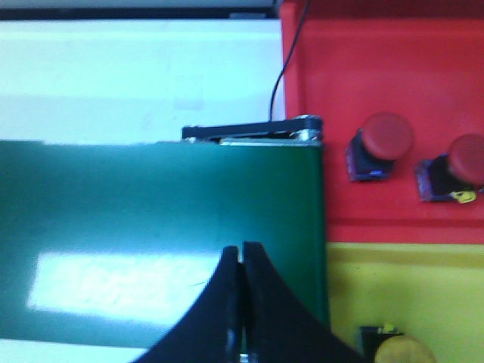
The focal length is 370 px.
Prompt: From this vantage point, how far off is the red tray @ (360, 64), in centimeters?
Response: 38.1 cm

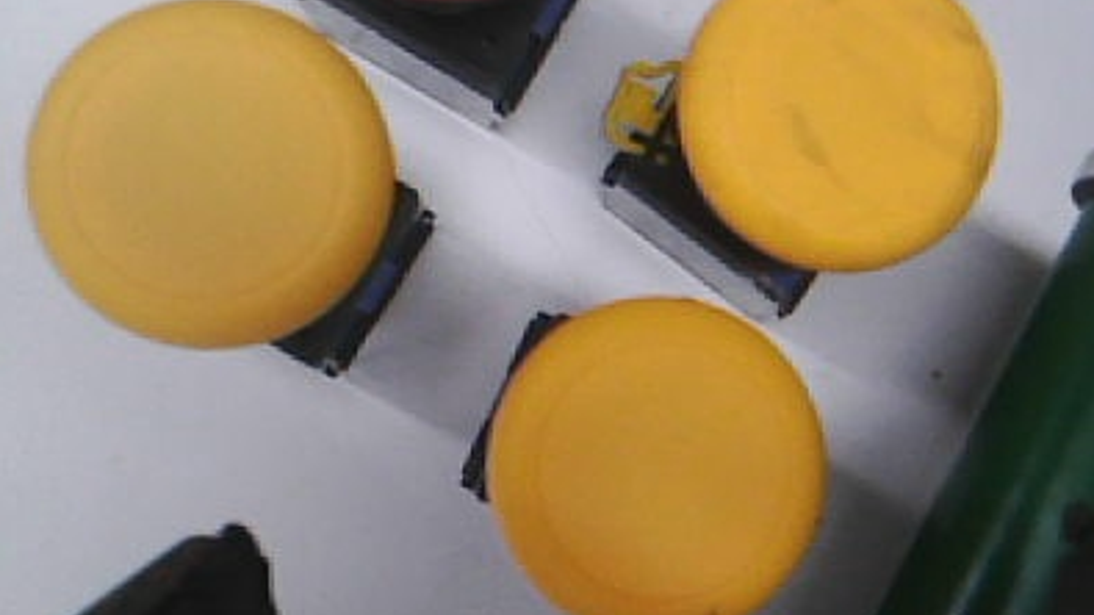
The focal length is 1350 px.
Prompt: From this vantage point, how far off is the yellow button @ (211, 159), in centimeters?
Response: 14.6 cm

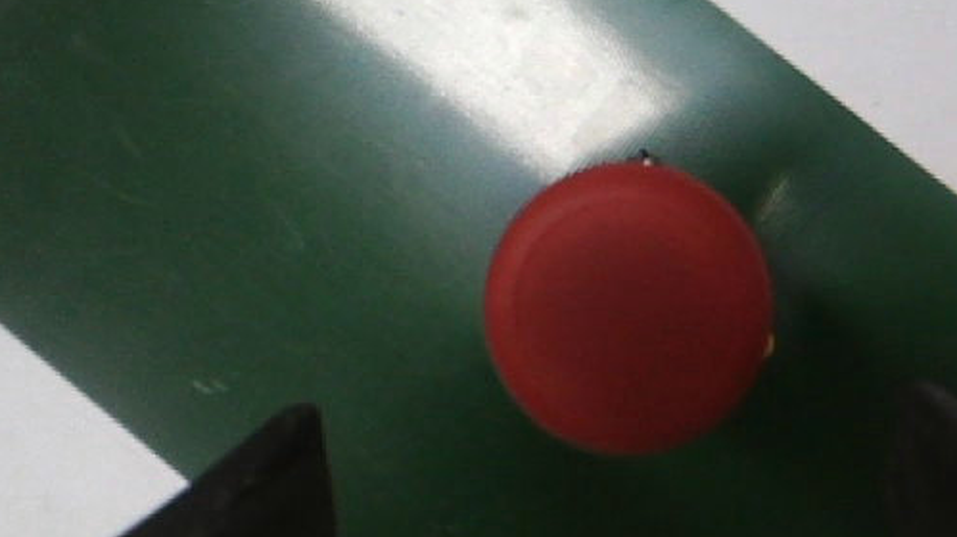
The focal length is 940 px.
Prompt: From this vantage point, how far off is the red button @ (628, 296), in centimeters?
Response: 13.7 cm

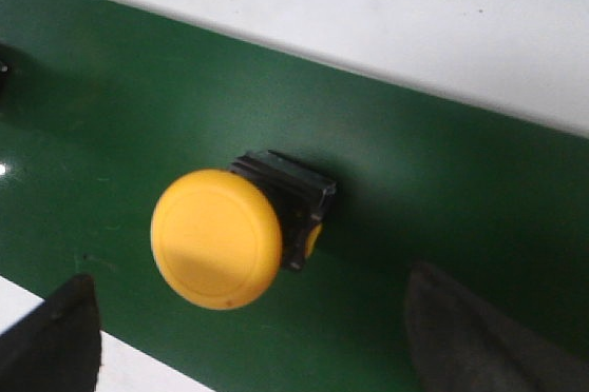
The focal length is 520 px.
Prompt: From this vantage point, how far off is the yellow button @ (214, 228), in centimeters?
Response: 14.6 cm

